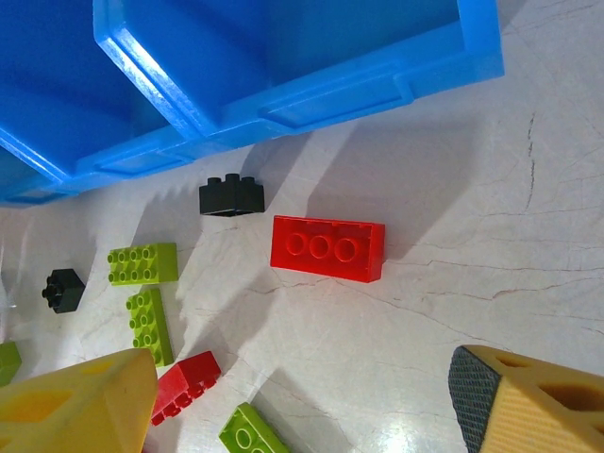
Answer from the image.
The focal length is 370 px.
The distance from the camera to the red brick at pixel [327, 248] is 21 cm.
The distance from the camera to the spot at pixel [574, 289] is 17 cm.
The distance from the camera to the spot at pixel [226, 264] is 28 cm.
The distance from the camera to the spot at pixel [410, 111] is 21 cm.
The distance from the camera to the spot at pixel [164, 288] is 31 cm.
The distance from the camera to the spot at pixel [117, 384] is 7 cm.
